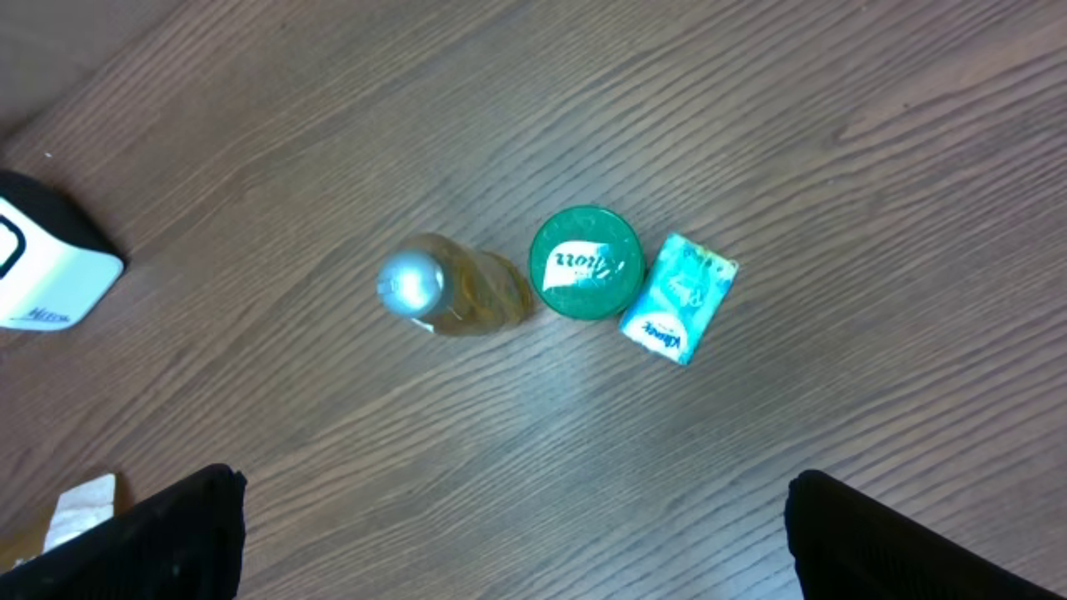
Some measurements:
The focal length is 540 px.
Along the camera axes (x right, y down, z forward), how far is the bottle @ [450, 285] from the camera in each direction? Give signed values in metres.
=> -0.034, -0.006, 0.240
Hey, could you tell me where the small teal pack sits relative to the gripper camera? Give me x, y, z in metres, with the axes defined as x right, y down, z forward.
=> 0.090, 0.011, 0.347
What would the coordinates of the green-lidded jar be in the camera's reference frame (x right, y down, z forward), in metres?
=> 0.032, -0.022, 0.297
